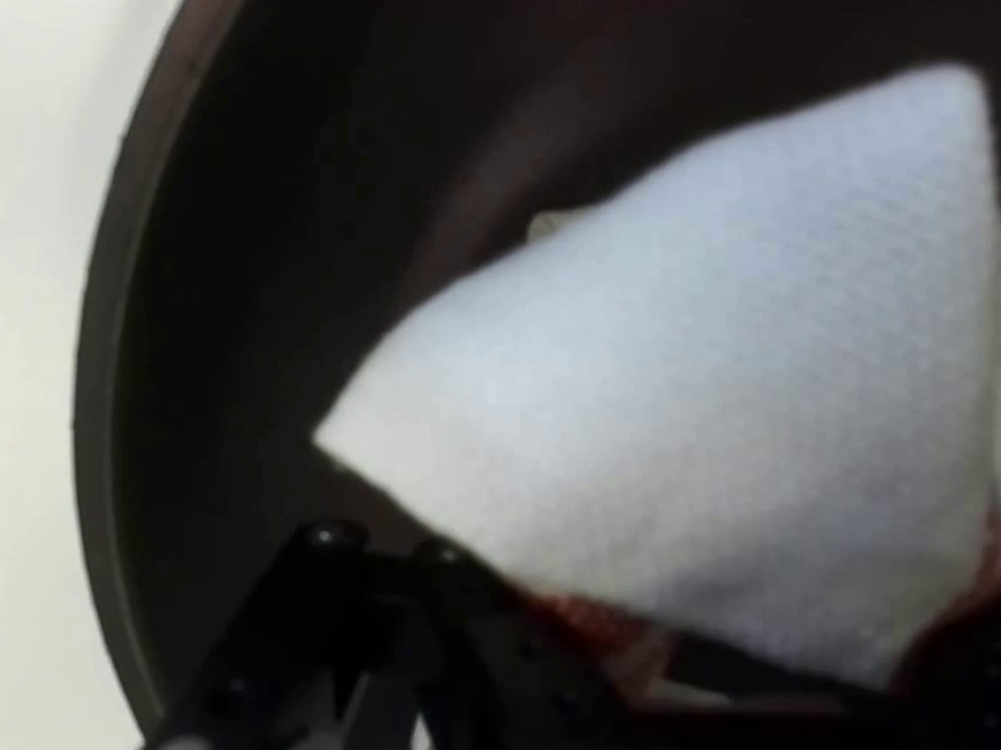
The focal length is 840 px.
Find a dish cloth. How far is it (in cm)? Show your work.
Position in the image: (730, 392)
Edge pixels: (563, 596), (987, 102)
Size in the image = √((987 - 563)² + (596 - 102)²) = 651 px
Physical size ≈ 8.5 cm
Distance = focal length × physical size / size in the image = 840 × 8.5 / 651 = 11.0 cm
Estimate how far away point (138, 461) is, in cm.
16.1
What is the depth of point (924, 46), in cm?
14.7
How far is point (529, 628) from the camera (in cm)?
10.8
